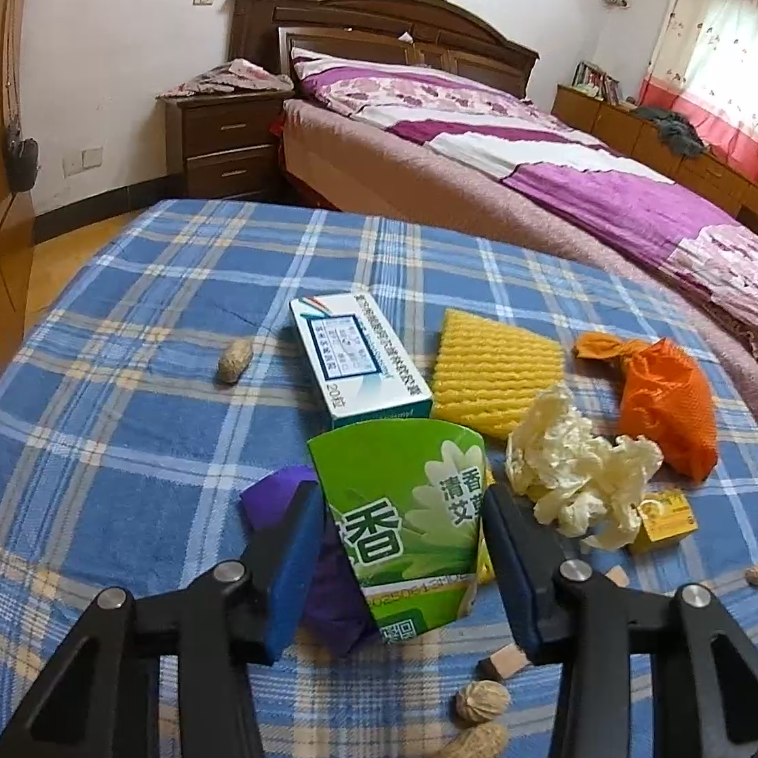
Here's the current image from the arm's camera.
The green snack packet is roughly 42 mm across.
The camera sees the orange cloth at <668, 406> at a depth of 196 mm.
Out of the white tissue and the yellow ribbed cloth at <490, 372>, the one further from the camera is the yellow ribbed cloth.
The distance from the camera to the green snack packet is 115 mm.
